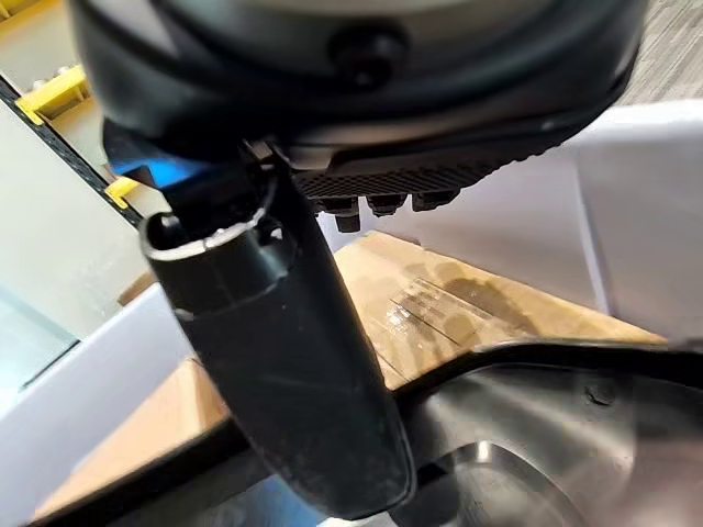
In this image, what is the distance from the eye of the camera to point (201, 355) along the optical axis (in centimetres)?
6.3

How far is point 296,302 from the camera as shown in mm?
65

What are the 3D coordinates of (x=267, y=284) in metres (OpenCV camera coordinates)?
(-0.015, 0.002, 0.061)

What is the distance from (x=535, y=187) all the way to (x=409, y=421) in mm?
121

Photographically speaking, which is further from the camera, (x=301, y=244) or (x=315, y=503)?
(x=315, y=503)

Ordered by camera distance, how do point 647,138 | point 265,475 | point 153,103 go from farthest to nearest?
point 265,475 > point 647,138 > point 153,103

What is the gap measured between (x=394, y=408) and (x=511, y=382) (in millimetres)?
86

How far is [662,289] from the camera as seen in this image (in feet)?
0.448

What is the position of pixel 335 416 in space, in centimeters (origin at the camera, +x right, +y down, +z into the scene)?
(-0.3, 3.3, 7.7)

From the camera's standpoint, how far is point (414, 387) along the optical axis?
6.39 inches

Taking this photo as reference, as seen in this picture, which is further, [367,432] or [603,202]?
[603,202]

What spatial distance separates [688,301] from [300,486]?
0.165 metres

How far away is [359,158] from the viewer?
0.062 metres

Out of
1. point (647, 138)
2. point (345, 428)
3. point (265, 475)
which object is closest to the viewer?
point (345, 428)

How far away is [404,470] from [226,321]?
2.75 inches

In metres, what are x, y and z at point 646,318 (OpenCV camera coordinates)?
(0.137, 0.020, 0.150)

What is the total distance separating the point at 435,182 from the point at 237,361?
5.8 centimetres

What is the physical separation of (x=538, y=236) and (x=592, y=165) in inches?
1.71

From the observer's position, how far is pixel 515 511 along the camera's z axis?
0.120m

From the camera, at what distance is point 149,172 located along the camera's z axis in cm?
5.8

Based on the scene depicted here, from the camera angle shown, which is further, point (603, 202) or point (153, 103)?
point (603, 202)

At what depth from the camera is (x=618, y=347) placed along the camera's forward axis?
0.139 metres

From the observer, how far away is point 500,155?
65 mm
